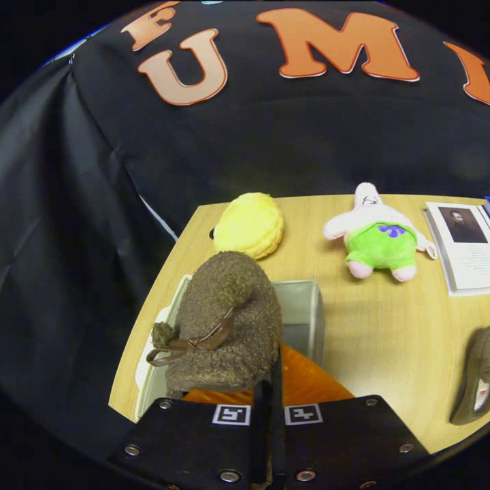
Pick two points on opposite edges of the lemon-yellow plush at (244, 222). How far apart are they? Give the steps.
Actual size ≈ 13.5 cm
Opposite edges: (220, 217), (283, 232)
Apparent size = √((283 − 220)² + (232 − 217)²) = 65 px
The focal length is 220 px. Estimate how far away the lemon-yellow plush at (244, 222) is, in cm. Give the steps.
Distance from the camera = focal length × actual size / apparent size = 220 × 13.5 / 65 = 45.7 cm
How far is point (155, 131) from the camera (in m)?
0.565
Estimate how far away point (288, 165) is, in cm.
60.7
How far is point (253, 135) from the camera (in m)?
0.548
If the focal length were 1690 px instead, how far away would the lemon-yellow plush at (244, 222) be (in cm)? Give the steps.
Distance from the camera = focal length × actual size / apparent size = 1690 × 13.5 / 65 = 351.0 cm
